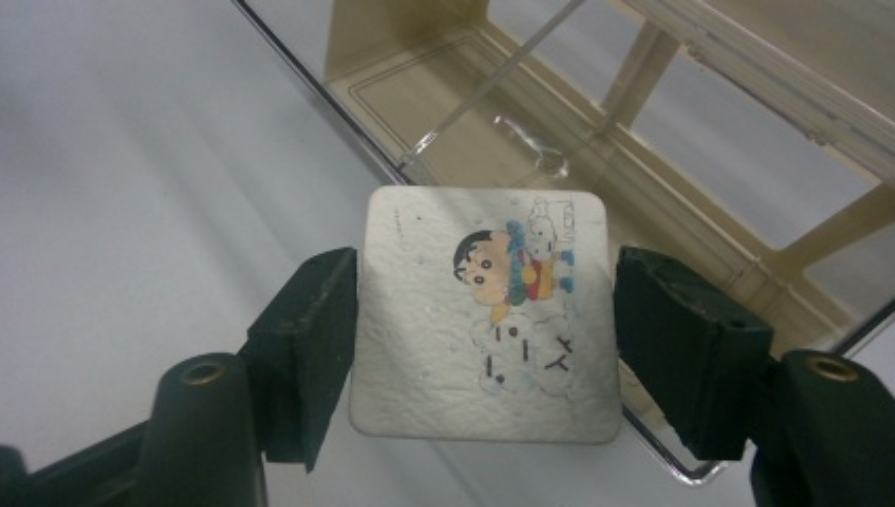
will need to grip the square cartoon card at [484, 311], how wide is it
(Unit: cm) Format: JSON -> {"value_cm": 4.9}
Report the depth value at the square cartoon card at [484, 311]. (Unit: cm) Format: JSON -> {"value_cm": 8.7}
